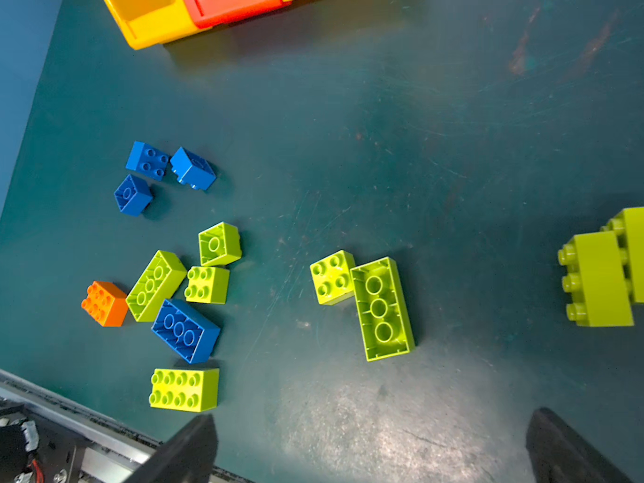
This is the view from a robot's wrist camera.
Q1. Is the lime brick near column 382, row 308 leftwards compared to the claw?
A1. no

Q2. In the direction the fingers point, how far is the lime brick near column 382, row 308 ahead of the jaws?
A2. Close to 12.8 cm.

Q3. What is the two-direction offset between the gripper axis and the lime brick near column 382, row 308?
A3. It's 2.0 cm to the right and 5.2 cm down.

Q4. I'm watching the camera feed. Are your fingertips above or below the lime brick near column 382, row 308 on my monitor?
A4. In the frame, the fingertips are below the lime brick near column 382, row 308.

